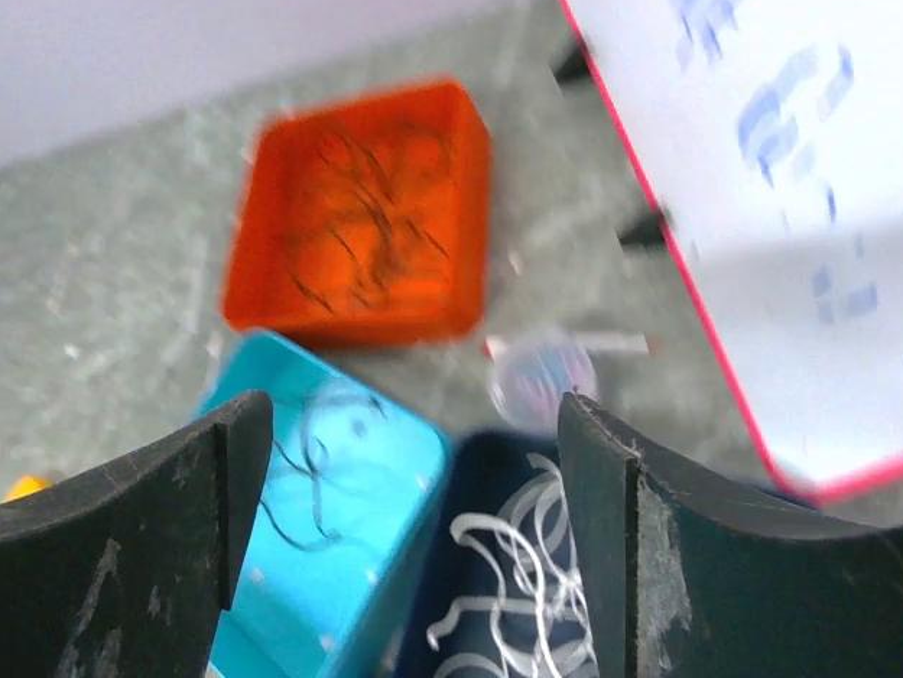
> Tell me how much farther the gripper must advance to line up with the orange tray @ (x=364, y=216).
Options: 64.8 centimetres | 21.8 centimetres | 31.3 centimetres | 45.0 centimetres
31.3 centimetres
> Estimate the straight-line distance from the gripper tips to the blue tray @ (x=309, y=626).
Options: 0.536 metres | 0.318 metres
0.318 metres
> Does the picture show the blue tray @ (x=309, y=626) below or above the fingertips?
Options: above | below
below
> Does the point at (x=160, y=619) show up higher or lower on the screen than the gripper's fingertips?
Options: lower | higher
lower
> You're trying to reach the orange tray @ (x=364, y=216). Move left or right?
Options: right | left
left
